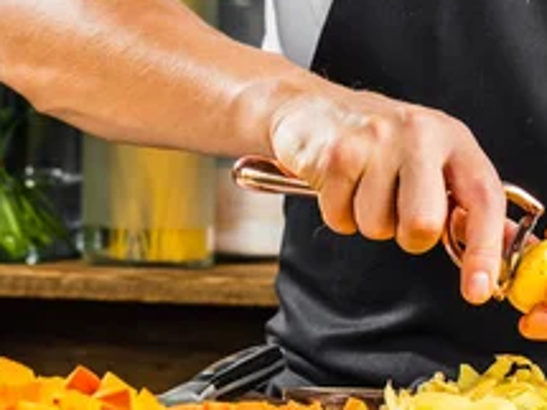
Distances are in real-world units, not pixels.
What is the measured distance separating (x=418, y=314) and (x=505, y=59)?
11.1 inches

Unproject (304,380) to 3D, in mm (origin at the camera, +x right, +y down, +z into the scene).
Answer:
(31, 180, 2007)

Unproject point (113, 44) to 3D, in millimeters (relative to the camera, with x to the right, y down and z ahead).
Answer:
(-149, -150, 1834)

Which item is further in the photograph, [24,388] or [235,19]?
[235,19]

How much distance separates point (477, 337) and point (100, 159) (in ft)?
4.16

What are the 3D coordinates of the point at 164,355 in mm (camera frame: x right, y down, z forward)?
(-177, 244, 3202)

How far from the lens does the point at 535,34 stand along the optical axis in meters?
2.02

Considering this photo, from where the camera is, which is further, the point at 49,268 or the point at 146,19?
the point at 49,268

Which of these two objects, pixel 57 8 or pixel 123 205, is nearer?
pixel 57 8

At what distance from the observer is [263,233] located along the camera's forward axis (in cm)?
312

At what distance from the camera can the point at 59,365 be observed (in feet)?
10.6

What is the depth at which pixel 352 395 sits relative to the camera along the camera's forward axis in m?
1.72

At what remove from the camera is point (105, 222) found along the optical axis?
314cm

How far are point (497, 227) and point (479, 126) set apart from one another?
1.71 feet

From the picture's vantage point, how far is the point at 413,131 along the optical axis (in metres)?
1.51

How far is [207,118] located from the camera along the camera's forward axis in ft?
5.83

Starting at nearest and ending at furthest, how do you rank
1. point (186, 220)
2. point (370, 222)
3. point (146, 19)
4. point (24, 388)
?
point (24, 388) < point (370, 222) < point (146, 19) < point (186, 220)

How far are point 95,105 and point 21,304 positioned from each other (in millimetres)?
1449

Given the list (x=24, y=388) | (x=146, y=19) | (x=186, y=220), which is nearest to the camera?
(x=24, y=388)

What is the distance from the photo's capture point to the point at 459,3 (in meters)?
2.03

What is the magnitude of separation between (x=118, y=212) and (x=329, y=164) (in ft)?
5.19

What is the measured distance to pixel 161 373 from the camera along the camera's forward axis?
3.19m

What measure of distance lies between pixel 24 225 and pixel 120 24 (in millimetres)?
1378
